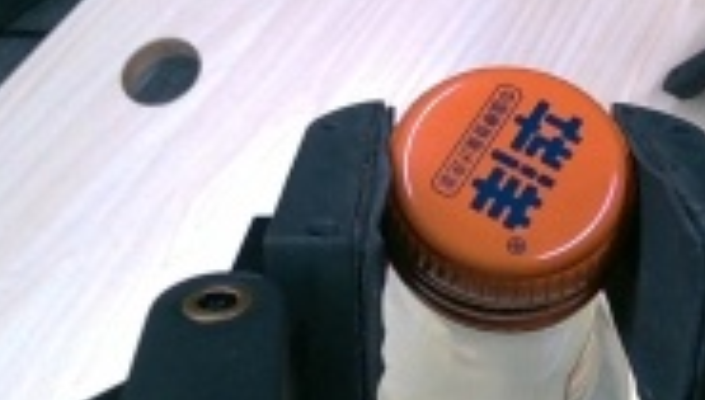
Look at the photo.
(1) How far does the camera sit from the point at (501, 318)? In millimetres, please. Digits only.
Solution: 91
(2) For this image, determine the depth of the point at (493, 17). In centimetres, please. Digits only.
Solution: 49.2
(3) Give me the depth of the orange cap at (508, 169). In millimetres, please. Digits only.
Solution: 90
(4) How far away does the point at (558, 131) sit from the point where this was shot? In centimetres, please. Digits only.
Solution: 9.2
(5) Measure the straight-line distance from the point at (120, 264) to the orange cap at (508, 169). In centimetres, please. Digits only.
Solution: 39.8
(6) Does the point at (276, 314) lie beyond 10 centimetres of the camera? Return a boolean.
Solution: False
